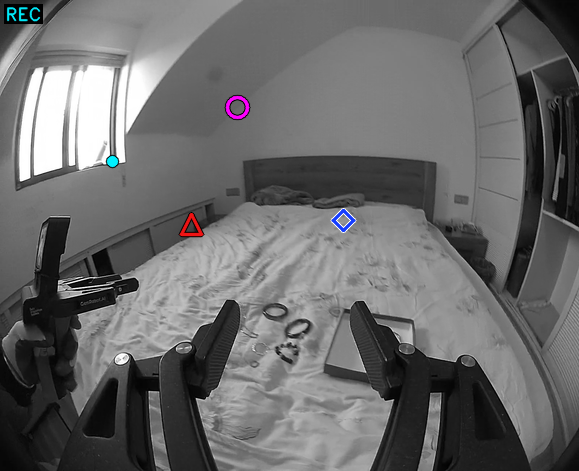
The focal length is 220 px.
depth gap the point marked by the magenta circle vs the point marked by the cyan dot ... 0.80 meters
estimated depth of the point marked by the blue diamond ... 1.47 meters
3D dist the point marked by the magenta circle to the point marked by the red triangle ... 1.33 meters
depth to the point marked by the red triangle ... 2.12 meters
